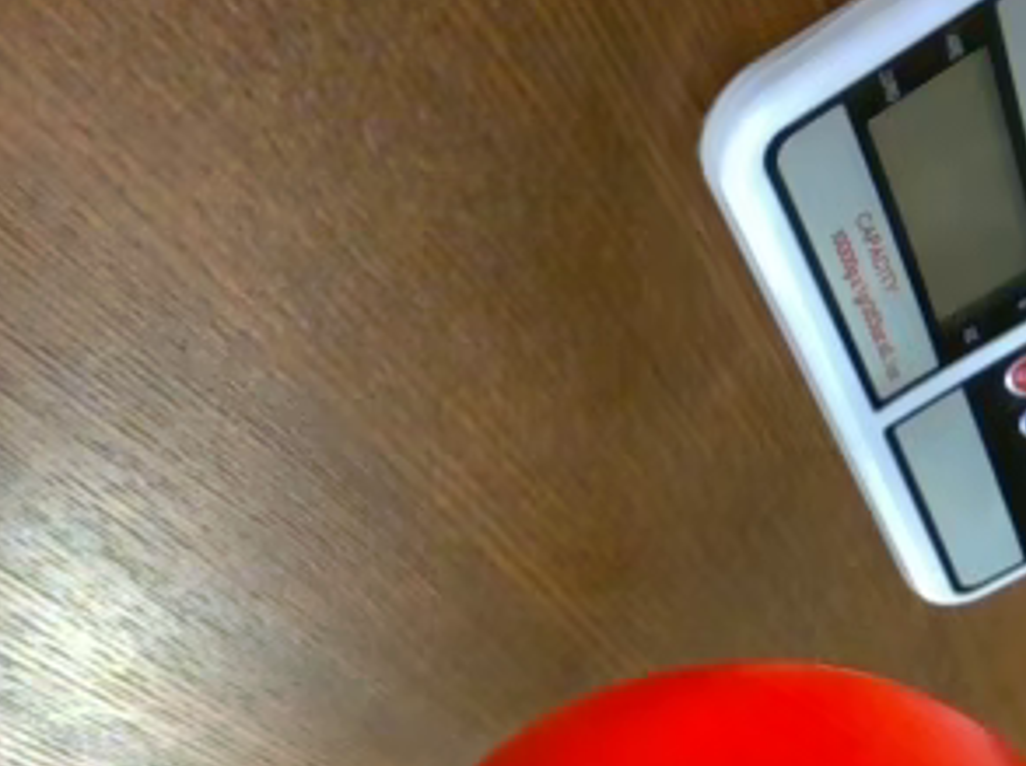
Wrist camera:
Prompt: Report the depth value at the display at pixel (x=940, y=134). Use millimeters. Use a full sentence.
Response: The display at pixel (x=940, y=134) lies at roughly 180 millimeters from the camera.

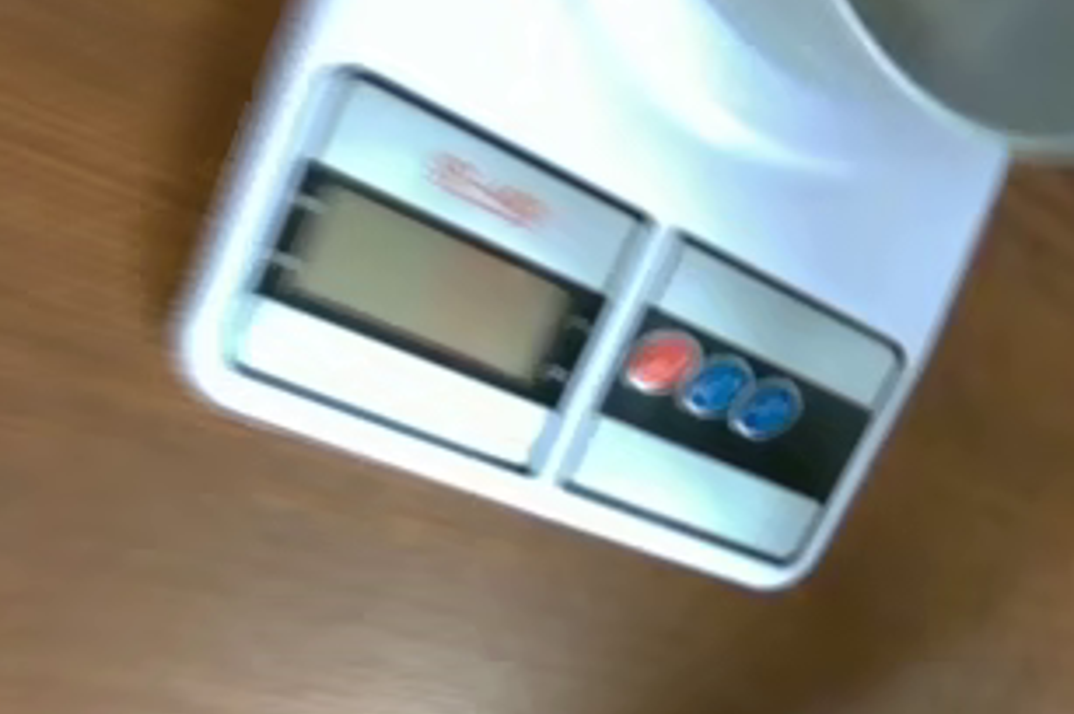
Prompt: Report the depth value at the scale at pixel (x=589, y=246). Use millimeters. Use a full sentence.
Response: The scale at pixel (x=589, y=246) lies at roughly 216 millimeters from the camera.

